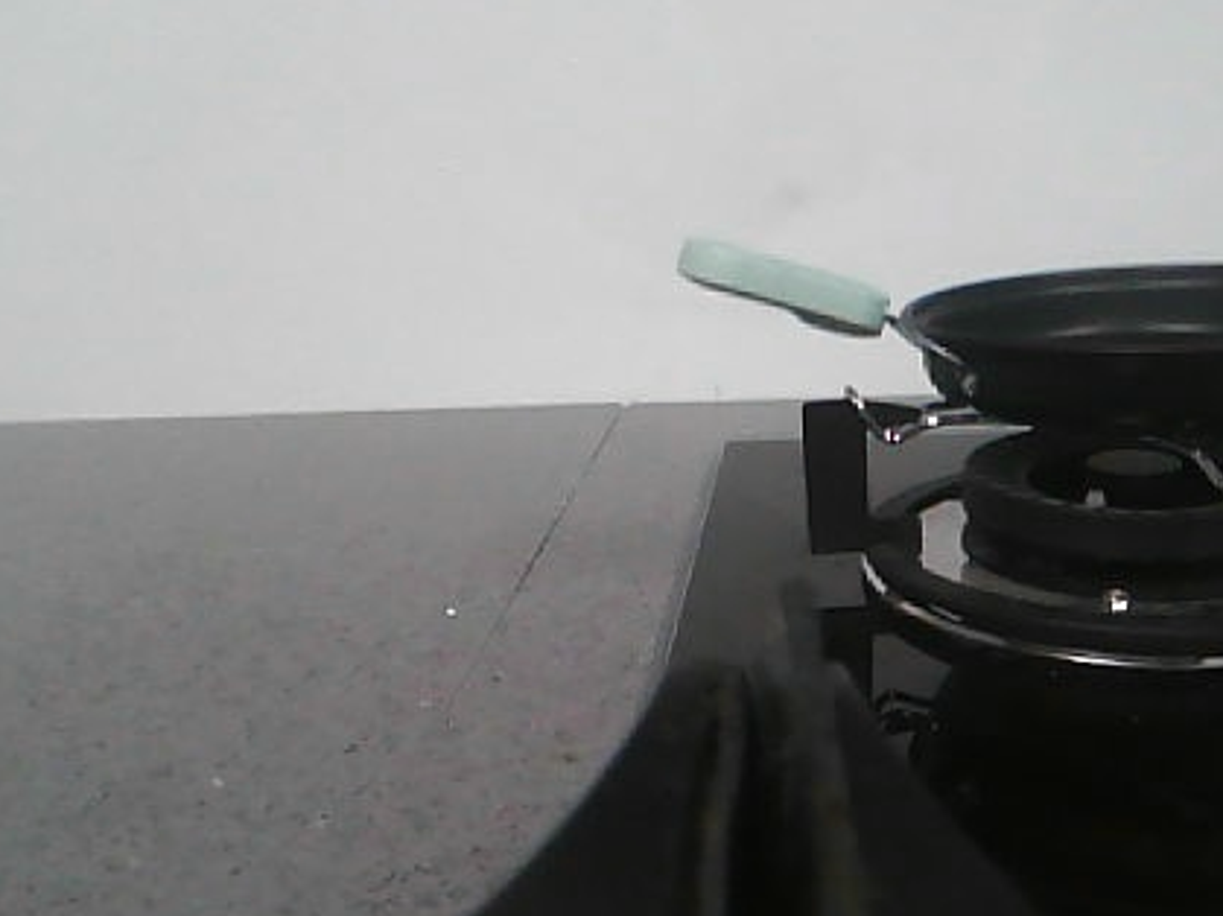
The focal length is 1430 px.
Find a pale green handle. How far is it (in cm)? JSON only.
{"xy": [839, 304], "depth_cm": 42.0}
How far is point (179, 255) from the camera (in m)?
0.740
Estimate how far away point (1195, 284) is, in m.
0.510
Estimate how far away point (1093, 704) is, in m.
0.378
